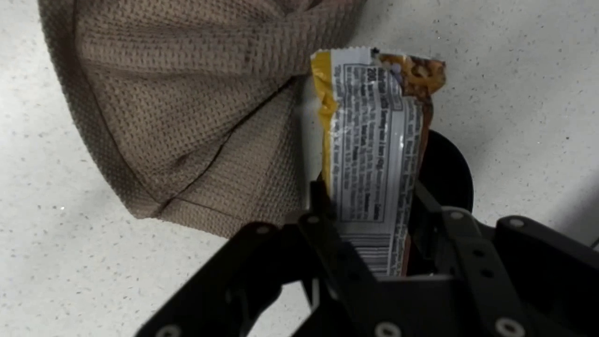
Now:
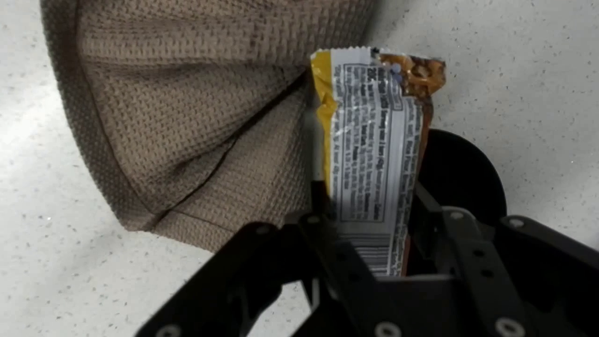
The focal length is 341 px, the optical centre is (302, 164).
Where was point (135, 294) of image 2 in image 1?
[145, 270]
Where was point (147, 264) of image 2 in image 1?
[155, 245]
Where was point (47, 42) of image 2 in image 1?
[49, 49]
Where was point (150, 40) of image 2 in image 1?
[150, 50]
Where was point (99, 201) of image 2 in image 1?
[108, 192]
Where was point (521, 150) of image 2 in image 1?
[493, 133]
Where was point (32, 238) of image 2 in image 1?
[48, 226]
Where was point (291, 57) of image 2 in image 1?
[282, 70]
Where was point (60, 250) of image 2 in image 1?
[75, 235]
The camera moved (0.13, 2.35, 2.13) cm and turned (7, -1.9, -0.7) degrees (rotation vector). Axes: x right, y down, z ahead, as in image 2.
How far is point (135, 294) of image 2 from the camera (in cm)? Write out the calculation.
In image 1: (145, 270)
Lens distortion: small
Corrected for the turn = (145, 270) rotated by (-7, 1.9, 0.7) degrees = (150, 314)
Shift in y = 314 - 294 = 20 px
Pixels from centre = 314 - 164 = 150 px
Depth = (focal length · move down - pixels from centre · move ahead) / shift = (341 · 2.35 - 150 · 2.13) / 20 = (801.35 - 319.5) / 20 = 481.85 / 20 = 24.1 cm
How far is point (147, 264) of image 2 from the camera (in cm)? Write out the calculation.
In image 1: (155, 245)
Lens distortion: small
Corrected for the turn = (155, 245) rotated by (-7, 1.9, 0.7) degrees = (162, 287)
Shift in y = 287 - 264 = 23 px
Pixels from centre = 287 - 164 = 123 px
Depth = (focal length · move down - pixels from centre · move ahead) / shift = (341 · 2.35 - 123 · 2.13) / 23 = (801.35 - 261.99) / 23 = 539.36 / 23 = 23.5 cm
